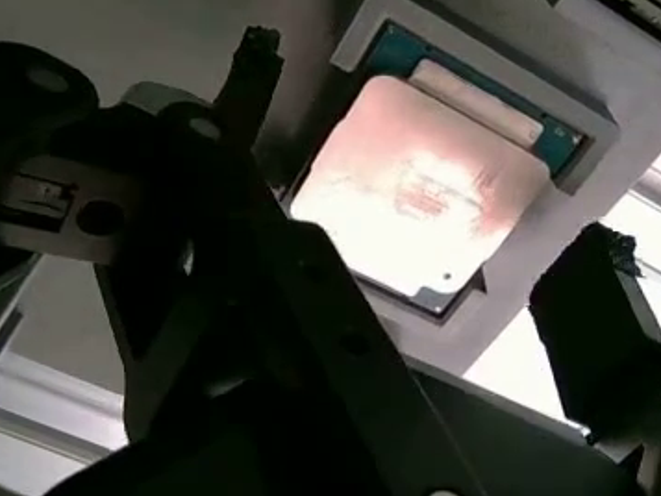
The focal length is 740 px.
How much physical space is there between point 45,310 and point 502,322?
0.116 metres

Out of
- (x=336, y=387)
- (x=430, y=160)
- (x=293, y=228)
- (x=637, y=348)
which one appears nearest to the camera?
(x=336, y=387)

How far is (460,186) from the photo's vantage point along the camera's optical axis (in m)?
0.148

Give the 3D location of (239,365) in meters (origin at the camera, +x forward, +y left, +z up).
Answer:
(0.090, 0.011, -0.014)

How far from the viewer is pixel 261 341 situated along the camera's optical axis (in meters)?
0.085

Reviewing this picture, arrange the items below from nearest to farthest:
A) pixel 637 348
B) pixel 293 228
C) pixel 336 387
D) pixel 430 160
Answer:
pixel 336 387, pixel 293 228, pixel 637 348, pixel 430 160

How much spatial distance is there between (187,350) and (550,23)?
9.6cm

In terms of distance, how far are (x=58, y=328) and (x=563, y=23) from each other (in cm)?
14.4

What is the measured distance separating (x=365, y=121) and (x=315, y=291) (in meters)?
0.065

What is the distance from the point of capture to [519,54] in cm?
14.6

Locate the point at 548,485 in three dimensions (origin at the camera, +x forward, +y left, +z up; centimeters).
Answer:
(8.0, -2.4, -2.6)

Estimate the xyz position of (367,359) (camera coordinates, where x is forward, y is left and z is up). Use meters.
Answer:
(0.077, -0.004, -0.012)

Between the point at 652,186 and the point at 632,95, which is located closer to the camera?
the point at 632,95

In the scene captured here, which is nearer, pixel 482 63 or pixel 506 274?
pixel 482 63

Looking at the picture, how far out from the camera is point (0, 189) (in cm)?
9.3

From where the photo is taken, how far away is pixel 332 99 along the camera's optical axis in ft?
0.506

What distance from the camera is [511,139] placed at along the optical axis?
14.5 centimetres

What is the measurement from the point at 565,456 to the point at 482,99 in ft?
0.251

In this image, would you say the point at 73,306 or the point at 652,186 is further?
the point at 73,306

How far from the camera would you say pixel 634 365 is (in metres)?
0.121

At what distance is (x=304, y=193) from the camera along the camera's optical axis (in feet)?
0.498

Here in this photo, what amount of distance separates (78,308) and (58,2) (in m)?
0.079

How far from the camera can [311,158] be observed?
14.9cm
